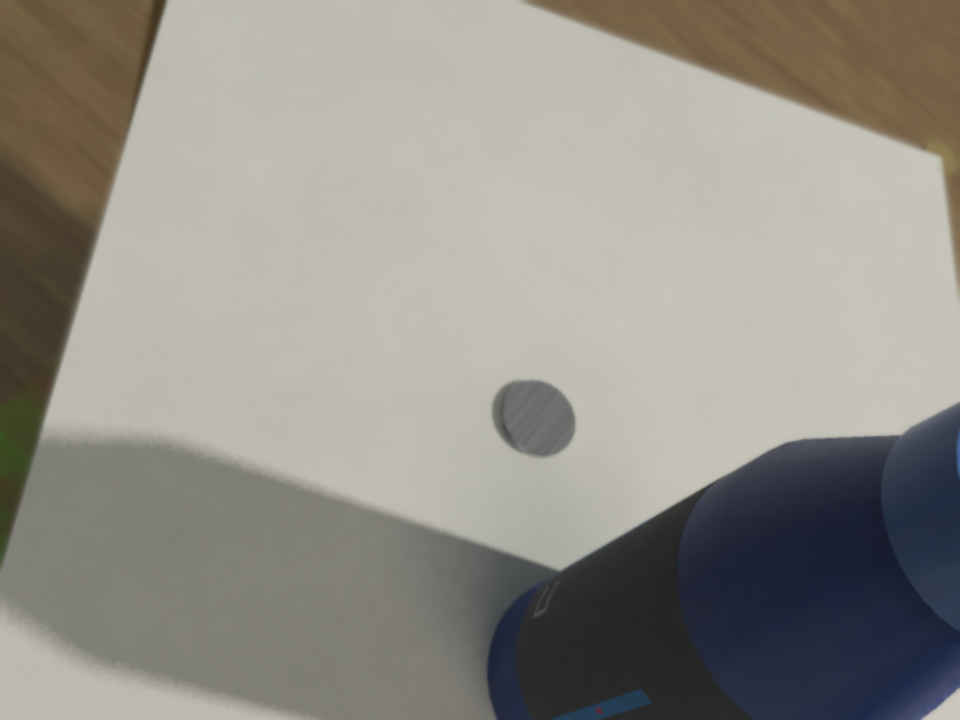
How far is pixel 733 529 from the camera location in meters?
0.16

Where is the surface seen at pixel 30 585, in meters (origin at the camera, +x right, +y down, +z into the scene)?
(-0.081, 0.041, 0.206)

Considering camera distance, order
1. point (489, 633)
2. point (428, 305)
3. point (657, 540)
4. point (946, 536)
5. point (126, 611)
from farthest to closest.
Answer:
point (428, 305), point (489, 633), point (126, 611), point (657, 540), point (946, 536)

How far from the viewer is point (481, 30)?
30.5 centimetres

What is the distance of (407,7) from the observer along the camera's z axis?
0.977ft

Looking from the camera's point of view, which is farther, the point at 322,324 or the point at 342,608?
the point at 322,324

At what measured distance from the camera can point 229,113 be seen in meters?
0.26

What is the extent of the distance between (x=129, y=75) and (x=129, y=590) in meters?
1.37

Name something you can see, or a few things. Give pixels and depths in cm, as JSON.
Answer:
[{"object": "coin", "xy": [537, 418], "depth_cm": 25.9}]

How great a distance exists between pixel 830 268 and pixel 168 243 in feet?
0.59

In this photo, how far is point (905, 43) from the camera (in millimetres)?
2120

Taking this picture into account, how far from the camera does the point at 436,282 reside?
0.27 m

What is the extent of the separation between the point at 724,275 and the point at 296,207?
0.376ft

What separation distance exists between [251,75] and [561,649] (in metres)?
0.15

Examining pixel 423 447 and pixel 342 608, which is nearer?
pixel 342 608

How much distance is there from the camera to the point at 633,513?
10.26 inches

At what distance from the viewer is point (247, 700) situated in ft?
0.70

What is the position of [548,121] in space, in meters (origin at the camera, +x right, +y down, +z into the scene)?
(0.018, -0.063, 0.300)
